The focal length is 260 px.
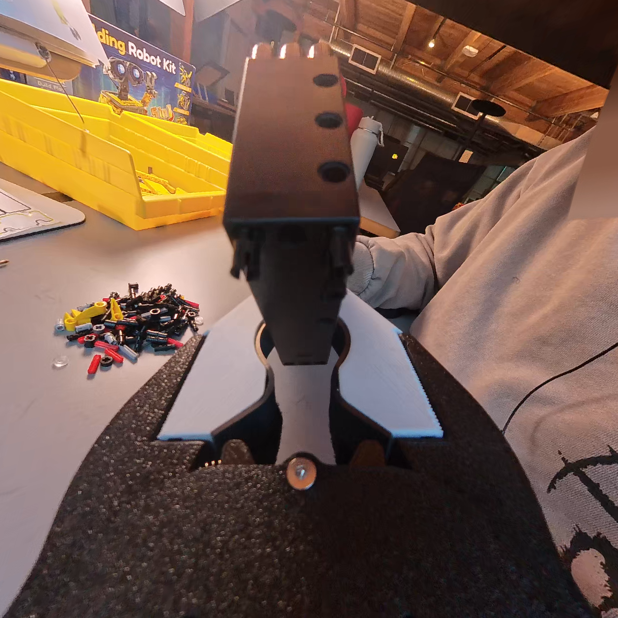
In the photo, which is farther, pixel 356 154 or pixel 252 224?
pixel 356 154

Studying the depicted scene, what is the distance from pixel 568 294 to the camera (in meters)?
0.209

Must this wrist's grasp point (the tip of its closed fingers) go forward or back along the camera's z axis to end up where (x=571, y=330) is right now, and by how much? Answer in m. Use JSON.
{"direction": "forward", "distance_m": 0.044}

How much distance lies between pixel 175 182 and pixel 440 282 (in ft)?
1.753

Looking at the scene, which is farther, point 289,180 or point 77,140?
point 77,140

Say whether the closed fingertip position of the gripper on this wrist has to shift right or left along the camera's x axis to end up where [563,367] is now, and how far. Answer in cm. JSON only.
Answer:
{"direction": "right", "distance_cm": 18.9}

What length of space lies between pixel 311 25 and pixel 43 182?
6.848m

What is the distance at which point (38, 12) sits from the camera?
232 millimetres

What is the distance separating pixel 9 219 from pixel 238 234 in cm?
39.0

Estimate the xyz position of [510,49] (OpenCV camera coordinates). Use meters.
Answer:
(3.126, -4.029, 4.019)

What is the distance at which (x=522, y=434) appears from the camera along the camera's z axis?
19.7 centimetres

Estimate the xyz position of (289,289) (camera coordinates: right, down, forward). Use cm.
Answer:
(-0.5, -0.5, 7.0)

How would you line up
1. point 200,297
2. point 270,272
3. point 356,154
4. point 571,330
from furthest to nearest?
point 356,154 > point 200,297 > point 571,330 > point 270,272

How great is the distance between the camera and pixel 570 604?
40mm

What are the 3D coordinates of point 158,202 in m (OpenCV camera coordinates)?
(-0.205, -0.145, 0.353)

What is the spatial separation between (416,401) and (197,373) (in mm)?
64

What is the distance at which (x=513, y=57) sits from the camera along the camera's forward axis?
163.87 inches

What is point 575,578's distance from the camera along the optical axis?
152mm

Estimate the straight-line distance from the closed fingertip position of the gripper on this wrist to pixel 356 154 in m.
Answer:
0.921

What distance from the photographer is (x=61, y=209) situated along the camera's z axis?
0.338 meters

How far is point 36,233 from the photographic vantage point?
0.290 m

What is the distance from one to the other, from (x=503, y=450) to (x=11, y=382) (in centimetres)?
25.9

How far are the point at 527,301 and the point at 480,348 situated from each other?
6.0 centimetres

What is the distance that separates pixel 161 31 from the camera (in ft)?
1.748

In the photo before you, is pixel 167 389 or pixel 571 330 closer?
pixel 167 389

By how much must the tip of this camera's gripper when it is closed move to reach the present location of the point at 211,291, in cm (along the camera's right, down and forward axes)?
(-12.0, -0.7, 16.5)

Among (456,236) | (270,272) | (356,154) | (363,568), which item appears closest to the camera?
(363,568)
